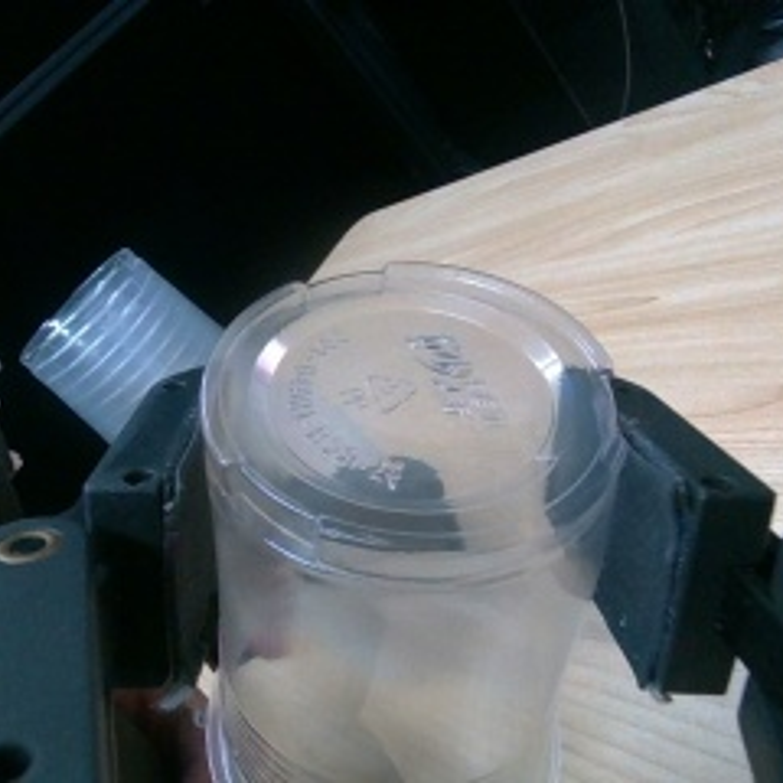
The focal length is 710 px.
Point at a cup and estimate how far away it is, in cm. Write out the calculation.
Location: (412, 438)
Edge pixels: (216, 523), (605, 523)
Size in pixels = 605 - 216 = 389 px
Actual size ≈ 4.8 cm
Depth = focal length * actual size / size in pixels = 710 * 4.8 / 389 = 8.8 cm
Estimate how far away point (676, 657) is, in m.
0.080
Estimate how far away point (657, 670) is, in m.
0.082
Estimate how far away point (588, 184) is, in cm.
45.2
